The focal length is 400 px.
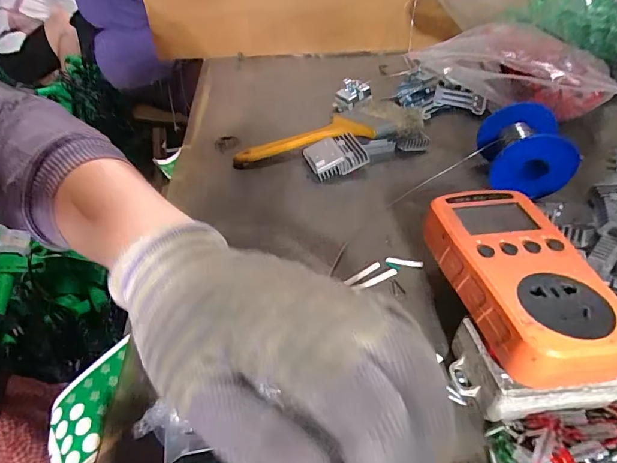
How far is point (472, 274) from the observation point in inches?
9.42

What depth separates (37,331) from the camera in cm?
77.6

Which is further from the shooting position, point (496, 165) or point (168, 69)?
point (168, 69)

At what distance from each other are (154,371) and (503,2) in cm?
77.3

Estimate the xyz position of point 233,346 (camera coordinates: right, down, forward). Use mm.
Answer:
(-26, 39, 133)

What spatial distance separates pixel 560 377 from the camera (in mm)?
210

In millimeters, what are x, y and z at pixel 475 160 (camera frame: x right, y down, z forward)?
(166, -72, 423)

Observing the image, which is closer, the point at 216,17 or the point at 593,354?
the point at 593,354

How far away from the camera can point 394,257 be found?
328mm

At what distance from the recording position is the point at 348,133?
430 millimetres

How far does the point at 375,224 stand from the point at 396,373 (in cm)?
23.2

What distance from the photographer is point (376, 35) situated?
69.4 cm

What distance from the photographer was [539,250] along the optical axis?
0.247m

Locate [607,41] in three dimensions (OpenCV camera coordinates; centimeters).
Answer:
(35.0, -22.5, 51.4)

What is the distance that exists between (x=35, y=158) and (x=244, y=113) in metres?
0.313

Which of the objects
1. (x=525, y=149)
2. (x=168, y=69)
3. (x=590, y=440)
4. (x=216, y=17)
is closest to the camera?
(x=590, y=440)

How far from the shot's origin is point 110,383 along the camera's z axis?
0.242 m

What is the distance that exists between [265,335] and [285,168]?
0.311 m

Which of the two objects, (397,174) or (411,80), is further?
(411,80)

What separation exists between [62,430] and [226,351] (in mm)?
175

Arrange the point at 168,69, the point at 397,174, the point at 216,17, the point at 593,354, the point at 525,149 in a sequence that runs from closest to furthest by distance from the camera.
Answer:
the point at 593,354
the point at 525,149
the point at 397,174
the point at 216,17
the point at 168,69

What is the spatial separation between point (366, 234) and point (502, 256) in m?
0.123

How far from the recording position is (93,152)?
9.61 inches
